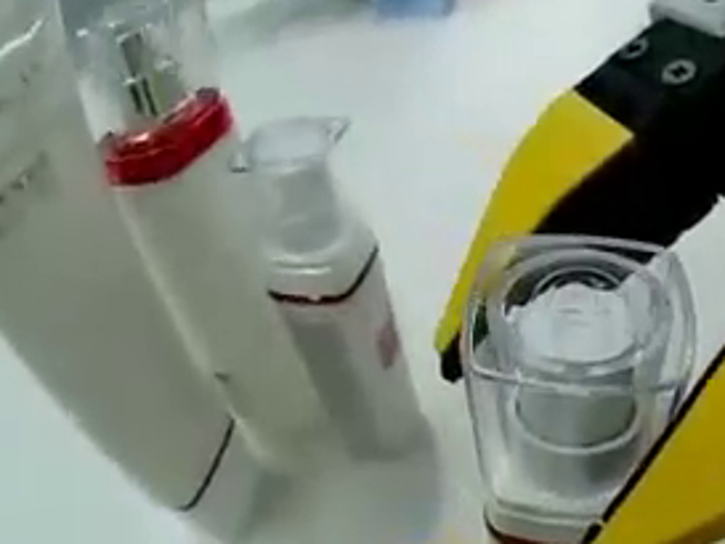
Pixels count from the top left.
* **the point at x=139, y=298 observed depth:** 147 millimetres.
* **camera range to the point at x=312, y=272:** 143 millimetres.
* **the point at x=580, y=325 camera distance:** 66 millimetres.
* **depth separation the point at x=670, y=484 to the point at x=452, y=457:** 144 millimetres.
